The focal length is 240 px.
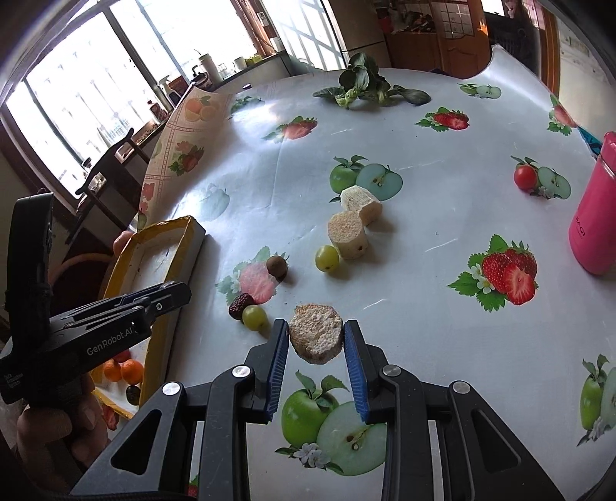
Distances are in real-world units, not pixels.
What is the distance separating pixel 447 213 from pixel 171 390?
0.26 m

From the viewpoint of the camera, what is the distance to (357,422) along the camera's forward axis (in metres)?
0.15

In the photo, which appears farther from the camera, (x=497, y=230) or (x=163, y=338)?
(x=163, y=338)

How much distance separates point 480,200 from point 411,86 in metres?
0.30

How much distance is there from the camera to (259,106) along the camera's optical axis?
0.42 m

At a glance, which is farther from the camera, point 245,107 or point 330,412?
point 245,107

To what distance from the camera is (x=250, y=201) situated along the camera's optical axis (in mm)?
327

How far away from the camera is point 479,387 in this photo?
12.4cm

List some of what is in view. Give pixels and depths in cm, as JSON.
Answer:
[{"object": "pale banana slice", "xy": [316, 337], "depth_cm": 11.6}]

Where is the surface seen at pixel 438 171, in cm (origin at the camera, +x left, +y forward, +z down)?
(-15.1, 24.4, -11.5)

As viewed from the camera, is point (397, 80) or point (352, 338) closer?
point (352, 338)

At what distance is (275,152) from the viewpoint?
0.34m

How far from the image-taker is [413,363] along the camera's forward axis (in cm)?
15.7

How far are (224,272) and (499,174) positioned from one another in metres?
0.37

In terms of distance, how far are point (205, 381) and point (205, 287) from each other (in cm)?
12.0

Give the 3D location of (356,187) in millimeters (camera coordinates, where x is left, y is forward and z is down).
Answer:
(-44, 238, -82)

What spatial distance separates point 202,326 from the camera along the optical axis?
0.25 meters

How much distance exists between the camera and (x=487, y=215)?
0.20 metres
